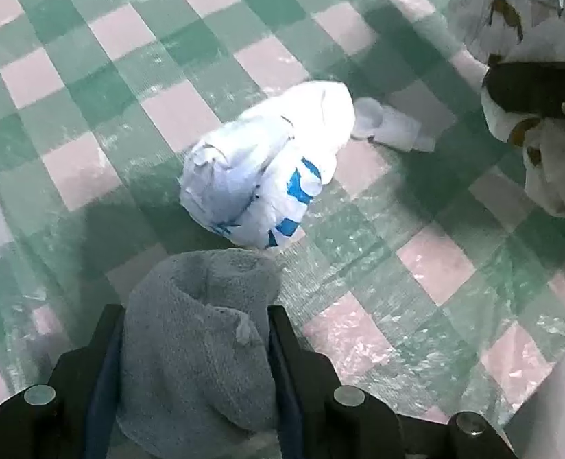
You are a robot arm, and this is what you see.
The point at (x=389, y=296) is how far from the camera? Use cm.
19.8 centimetres

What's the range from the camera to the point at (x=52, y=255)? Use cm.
17.1 centimetres

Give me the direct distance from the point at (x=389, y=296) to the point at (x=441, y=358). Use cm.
4.1 centimetres

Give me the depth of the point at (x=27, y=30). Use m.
0.198 metres

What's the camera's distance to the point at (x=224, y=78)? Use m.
0.217 metres

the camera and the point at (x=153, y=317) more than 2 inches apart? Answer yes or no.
yes

